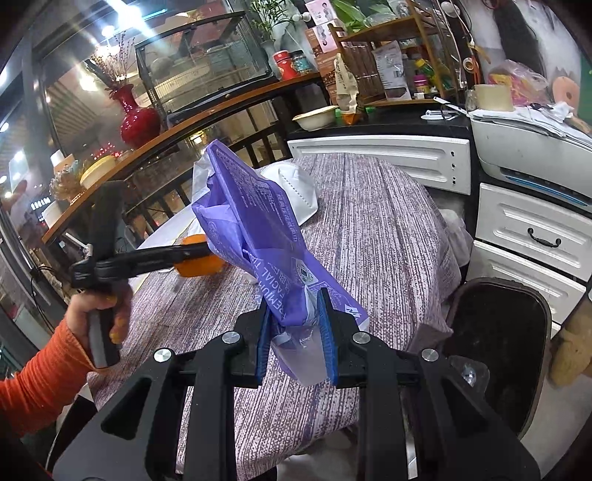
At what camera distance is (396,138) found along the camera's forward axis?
54.6 cm

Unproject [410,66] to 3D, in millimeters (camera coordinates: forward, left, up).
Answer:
(548, -396, 605)

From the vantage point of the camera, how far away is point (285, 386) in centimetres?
15.9

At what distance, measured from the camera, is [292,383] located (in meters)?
0.16

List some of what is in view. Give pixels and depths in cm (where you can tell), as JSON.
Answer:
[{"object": "crinkly purple plastic tissue wrapper", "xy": [251, 214], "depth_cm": 11.7}, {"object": "dark open-topped trash bin", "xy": [496, 348]}]

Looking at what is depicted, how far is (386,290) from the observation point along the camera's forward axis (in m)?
0.20

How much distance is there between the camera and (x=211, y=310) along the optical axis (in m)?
0.27

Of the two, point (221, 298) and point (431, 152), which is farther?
point (431, 152)

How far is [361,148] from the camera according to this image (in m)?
0.68

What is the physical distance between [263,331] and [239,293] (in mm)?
204

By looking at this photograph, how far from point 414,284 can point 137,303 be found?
0.46 m

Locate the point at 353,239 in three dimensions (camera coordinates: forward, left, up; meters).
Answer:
(0.280, -0.070, 0.000)

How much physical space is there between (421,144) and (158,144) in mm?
895

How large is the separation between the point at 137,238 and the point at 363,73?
1.60 meters

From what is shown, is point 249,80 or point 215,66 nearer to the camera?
point 249,80

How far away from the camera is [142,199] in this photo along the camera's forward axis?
124.6 centimetres

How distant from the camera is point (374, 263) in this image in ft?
0.77

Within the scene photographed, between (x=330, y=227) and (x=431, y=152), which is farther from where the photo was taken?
(x=431, y=152)
